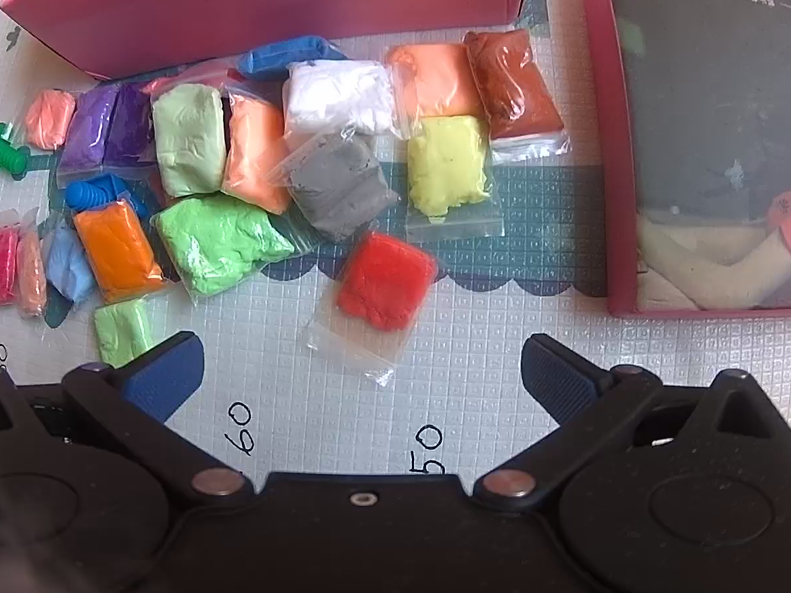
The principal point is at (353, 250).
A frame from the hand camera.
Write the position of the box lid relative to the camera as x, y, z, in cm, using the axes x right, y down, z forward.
(19.9, -4.2, 19.6)

